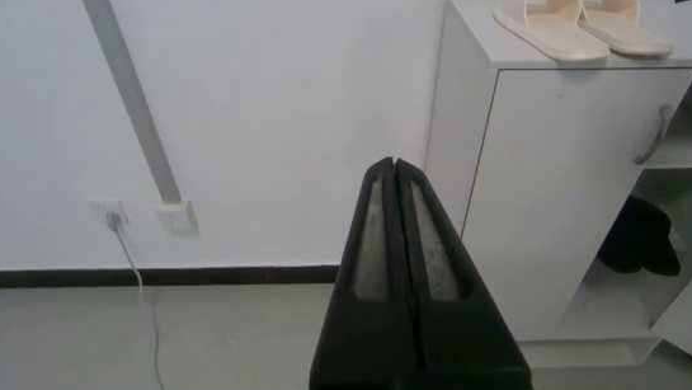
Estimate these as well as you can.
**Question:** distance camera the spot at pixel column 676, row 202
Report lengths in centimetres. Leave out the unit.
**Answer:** 89.2

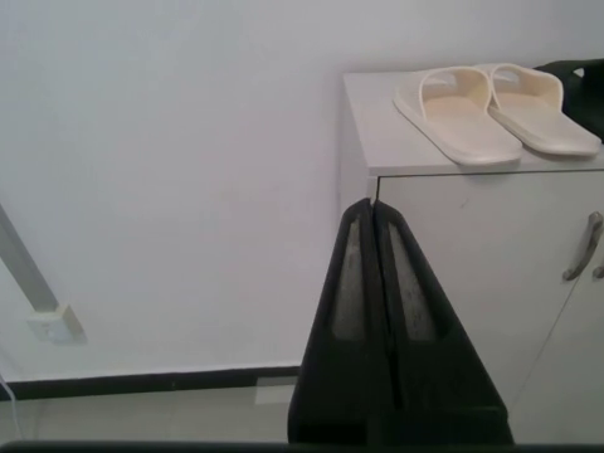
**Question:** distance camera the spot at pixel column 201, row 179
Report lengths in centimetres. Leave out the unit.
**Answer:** 75.0

